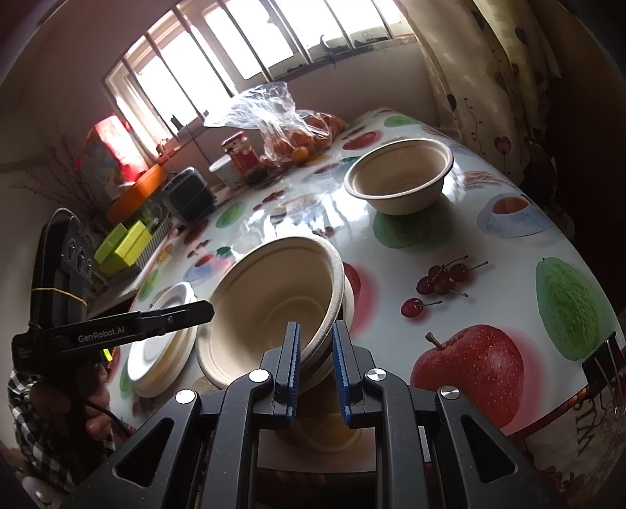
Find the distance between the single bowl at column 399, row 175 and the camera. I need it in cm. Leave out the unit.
28.6
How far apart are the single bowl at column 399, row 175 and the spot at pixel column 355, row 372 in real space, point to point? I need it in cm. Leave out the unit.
27.6
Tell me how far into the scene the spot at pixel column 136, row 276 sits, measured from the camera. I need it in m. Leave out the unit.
0.596
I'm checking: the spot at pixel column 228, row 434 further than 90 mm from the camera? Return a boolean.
false
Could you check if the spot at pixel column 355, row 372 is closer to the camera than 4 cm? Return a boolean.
false
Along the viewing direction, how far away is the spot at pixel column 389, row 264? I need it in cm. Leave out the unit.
22.2
